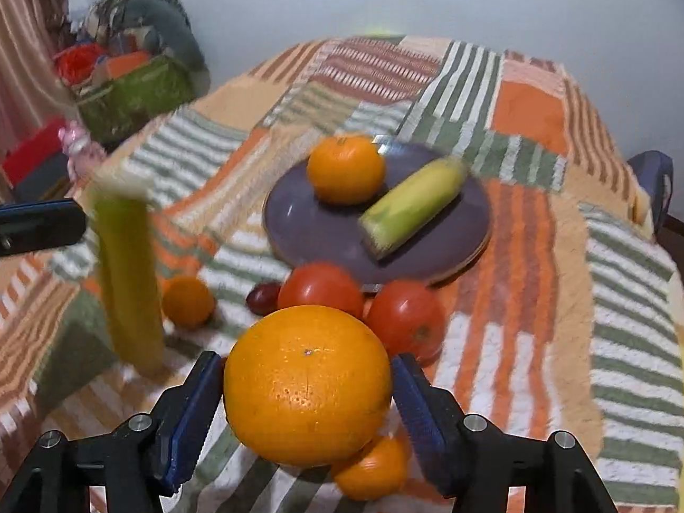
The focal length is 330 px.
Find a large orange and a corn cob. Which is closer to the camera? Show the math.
Large orange: at (309, 386), depth ≈ 9.5 cm
Corn cob: at (412, 212), depth ≈ 22.0 cm
Comparison: 9.5 < 22.0
Closer to the camera: large orange
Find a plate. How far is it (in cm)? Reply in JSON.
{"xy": [446, 246], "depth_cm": 22.2}
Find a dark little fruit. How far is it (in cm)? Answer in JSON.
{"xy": [263, 296], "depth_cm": 20.9}
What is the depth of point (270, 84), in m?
0.446
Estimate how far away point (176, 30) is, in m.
1.096
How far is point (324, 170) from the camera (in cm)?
25.4
